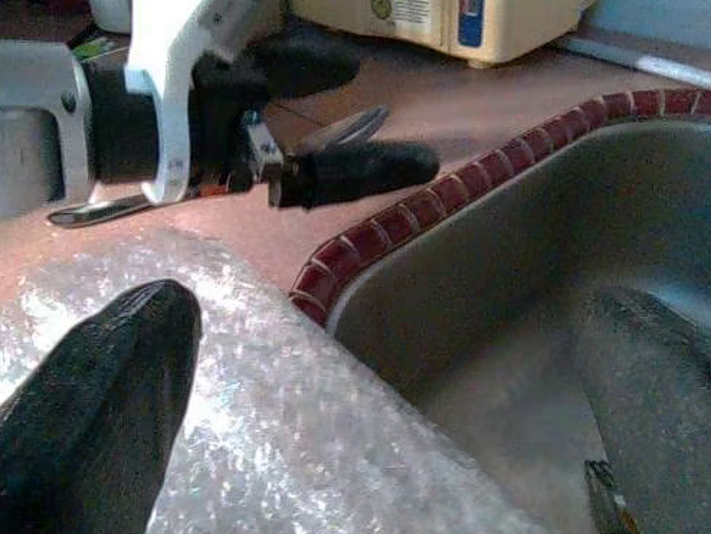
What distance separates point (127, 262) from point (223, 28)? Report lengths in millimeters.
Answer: approx. 91 mm
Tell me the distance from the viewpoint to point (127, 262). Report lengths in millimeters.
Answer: approx. 208 mm
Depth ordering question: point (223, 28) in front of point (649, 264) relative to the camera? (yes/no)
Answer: yes
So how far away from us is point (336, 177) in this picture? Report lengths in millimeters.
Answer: approx. 246 mm
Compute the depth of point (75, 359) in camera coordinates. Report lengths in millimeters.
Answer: approx. 68 mm
